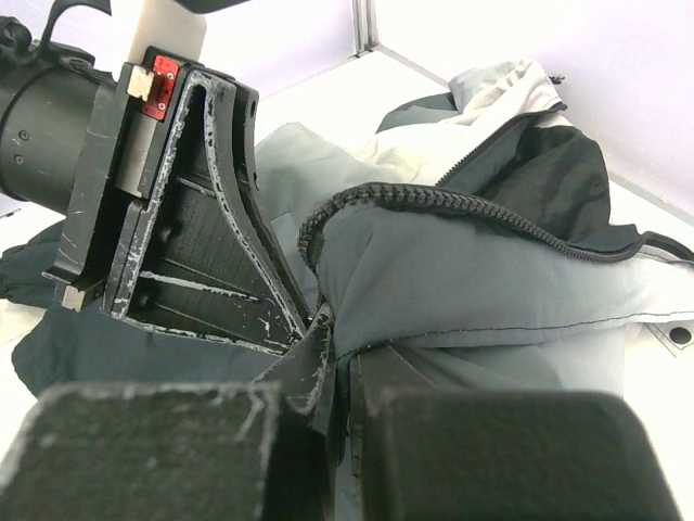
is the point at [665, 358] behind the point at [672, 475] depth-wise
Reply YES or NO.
YES.
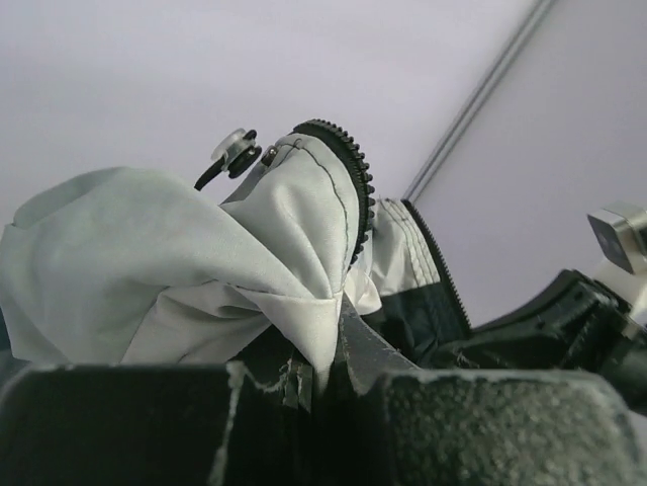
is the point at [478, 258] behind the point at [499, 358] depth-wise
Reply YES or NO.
YES.
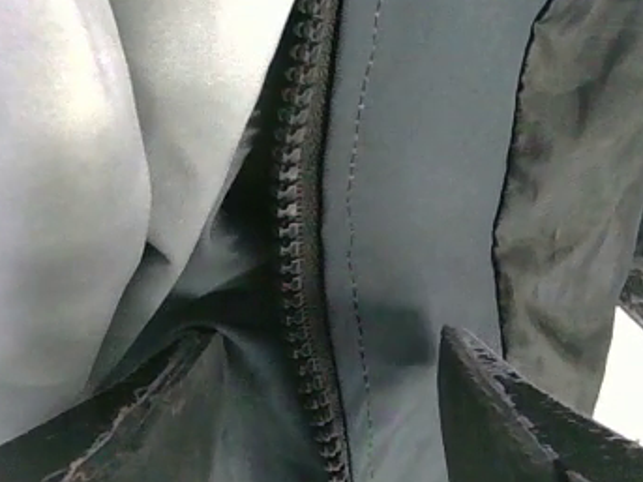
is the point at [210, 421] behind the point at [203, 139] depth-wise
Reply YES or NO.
YES.
